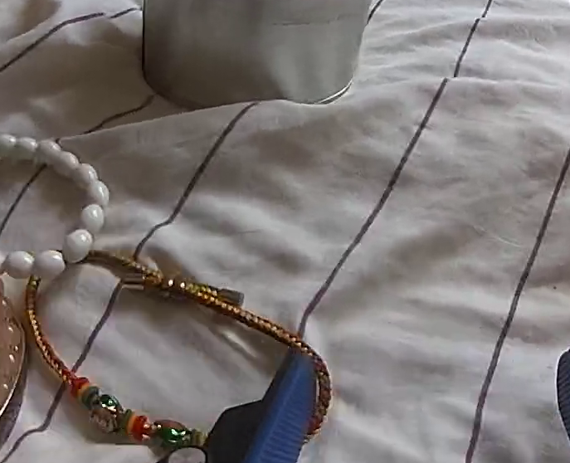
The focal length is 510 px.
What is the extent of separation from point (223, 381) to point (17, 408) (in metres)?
0.058

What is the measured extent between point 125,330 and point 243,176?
6.0 centimetres

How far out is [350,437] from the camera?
0.390 feet

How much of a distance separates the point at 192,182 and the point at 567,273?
4.89 inches

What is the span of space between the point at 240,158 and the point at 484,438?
11.0cm

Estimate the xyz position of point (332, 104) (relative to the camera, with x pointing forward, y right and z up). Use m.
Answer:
(0.169, 0.015, 0.043)

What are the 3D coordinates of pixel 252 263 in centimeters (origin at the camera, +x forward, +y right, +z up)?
(14.7, -0.9, -0.9)

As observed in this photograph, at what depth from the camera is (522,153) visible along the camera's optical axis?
0.166m

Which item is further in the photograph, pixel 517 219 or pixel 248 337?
pixel 517 219

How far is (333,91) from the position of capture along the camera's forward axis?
0.197 meters

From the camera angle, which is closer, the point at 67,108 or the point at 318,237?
the point at 318,237

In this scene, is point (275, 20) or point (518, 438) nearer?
point (518, 438)

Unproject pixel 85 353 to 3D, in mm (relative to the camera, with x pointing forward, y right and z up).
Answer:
(128, -55, -31)

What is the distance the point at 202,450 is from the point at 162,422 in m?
0.043

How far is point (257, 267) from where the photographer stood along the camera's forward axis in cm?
14.6

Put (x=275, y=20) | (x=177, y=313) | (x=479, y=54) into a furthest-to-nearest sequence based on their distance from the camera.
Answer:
(x=479, y=54) → (x=275, y=20) → (x=177, y=313)

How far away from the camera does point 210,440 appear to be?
0.283ft

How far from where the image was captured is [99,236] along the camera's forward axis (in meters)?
0.151

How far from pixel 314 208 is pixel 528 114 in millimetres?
93

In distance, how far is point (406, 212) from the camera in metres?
0.157

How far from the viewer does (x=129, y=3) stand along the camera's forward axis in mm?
230

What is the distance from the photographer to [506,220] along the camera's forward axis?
0.512 feet

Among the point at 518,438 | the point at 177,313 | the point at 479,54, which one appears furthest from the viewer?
the point at 479,54
